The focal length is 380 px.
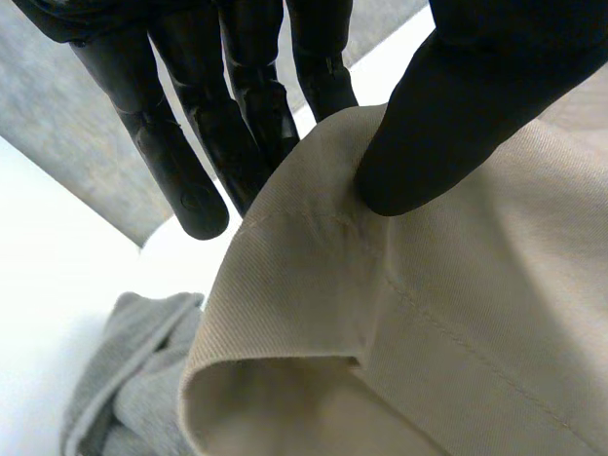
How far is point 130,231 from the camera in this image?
76.3 cm

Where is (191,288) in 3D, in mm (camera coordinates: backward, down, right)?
(-509, 81, -150)

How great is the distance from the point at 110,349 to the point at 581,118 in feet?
1.586

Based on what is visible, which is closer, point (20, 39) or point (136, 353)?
point (136, 353)

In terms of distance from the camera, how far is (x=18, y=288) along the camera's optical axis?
0.434m

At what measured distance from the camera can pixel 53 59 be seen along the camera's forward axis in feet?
1.998

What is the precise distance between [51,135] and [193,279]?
15.11 inches

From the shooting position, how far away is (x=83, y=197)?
709 mm

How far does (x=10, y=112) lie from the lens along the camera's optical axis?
62.1 centimetres

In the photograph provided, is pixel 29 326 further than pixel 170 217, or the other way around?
pixel 170 217

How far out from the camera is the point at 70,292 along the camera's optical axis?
19.74 inches

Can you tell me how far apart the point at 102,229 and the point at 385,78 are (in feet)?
1.826

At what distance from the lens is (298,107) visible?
0.759m

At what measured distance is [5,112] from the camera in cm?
61.9

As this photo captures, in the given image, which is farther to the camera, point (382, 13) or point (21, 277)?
point (382, 13)

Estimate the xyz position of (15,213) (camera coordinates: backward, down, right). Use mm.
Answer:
(-518, -19, -394)

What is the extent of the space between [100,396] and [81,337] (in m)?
0.143
